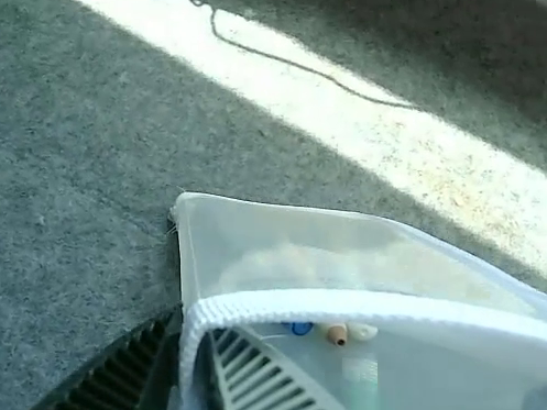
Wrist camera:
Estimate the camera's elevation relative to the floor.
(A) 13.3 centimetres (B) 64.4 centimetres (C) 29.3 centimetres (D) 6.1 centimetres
C

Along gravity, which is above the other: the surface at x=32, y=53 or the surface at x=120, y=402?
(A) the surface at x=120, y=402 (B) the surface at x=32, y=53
A

